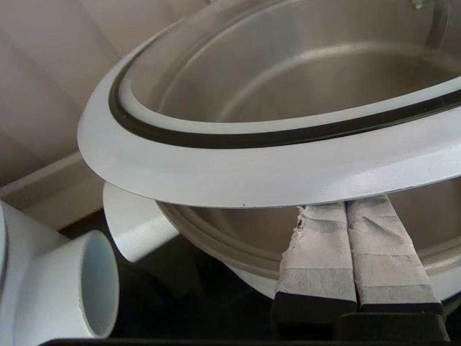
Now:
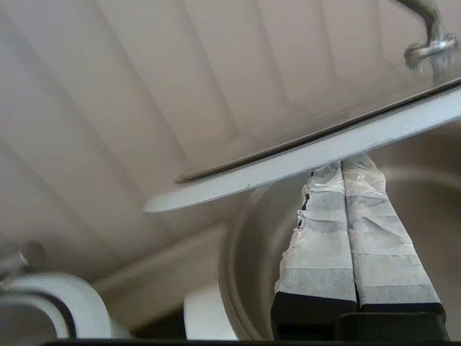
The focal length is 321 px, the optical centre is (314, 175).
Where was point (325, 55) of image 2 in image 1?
out of view
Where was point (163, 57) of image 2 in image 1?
out of view
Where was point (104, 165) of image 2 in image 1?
out of view
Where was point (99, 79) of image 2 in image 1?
out of view
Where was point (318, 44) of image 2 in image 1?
out of view
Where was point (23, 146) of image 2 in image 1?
out of view
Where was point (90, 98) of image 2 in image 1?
out of view
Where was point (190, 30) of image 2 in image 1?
out of view
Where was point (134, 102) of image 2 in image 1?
out of view
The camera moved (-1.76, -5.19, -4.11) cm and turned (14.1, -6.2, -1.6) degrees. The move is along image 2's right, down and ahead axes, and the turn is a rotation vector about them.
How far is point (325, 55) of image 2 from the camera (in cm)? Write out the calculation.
Match in image 1: out of view, so can't triangulate
Estimated depth: about 43.0 cm
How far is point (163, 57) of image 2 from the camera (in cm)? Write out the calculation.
Match in image 1: out of view, so can't triangulate
Estimated depth: about 34.7 cm
